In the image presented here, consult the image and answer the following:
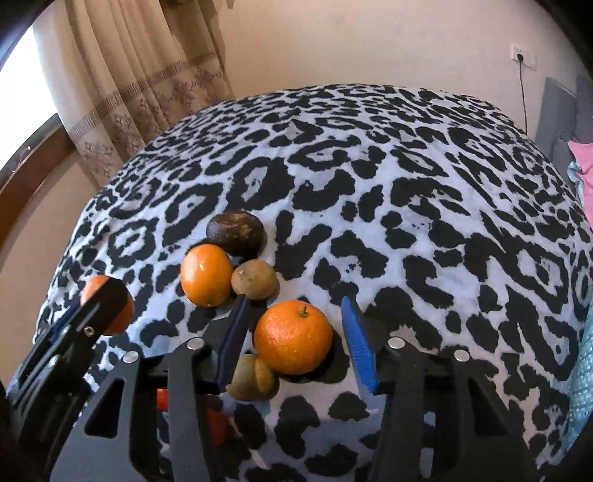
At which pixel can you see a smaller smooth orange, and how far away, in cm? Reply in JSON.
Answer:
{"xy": [206, 275], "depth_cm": 13.2}

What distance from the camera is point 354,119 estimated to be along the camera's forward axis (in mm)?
254

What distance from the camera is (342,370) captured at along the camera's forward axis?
10.9cm

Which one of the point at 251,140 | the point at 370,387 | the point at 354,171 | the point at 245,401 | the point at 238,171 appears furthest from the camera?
the point at 251,140

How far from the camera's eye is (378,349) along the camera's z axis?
0.070 m

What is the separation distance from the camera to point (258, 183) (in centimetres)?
20.9

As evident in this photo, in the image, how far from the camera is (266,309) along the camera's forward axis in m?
0.141

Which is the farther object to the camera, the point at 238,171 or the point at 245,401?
the point at 238,171

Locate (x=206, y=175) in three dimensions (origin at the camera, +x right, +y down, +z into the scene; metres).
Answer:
(-0.099, -0.076, 0.237)

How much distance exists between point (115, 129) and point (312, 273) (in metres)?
0.725

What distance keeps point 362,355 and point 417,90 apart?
431 millimetres

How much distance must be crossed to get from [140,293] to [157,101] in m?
0.837

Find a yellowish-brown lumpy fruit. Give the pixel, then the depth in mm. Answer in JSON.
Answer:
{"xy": [252, 378], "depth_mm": 97}

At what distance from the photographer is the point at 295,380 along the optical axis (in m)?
0.110

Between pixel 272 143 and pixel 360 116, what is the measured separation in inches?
4.91

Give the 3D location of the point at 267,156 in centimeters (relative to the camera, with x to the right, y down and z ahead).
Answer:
(-2.8, -9.2, 22.8)

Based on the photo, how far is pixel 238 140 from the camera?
272mm

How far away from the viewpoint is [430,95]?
11.17 inches

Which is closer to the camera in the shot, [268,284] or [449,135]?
[268,284]

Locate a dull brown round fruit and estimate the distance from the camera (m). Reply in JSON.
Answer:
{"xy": [255, 279], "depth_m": 0.132}
